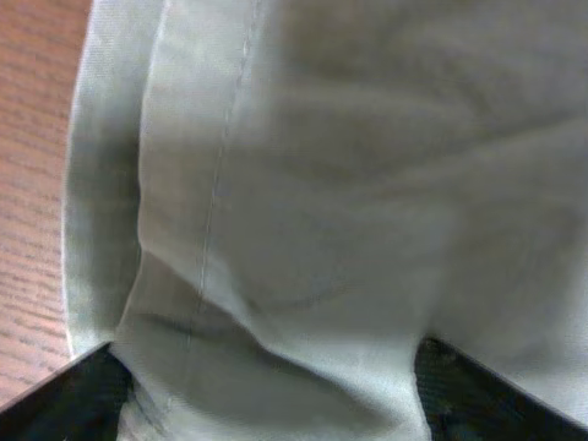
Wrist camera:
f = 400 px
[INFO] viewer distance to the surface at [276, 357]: 110 millimeters
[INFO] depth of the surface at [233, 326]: 107 millimeters
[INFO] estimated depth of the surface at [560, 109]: 101 millimeters
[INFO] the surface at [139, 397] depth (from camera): 108 millimeters
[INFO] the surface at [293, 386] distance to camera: 112 millimeters
